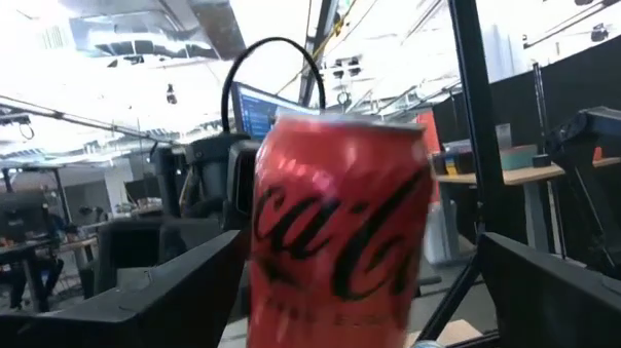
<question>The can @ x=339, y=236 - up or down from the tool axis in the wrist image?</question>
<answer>up</answer>
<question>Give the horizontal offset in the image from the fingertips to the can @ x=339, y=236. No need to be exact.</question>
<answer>left 8 mm</answer>
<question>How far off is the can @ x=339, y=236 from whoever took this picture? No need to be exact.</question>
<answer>approximately 93 mm</answer>
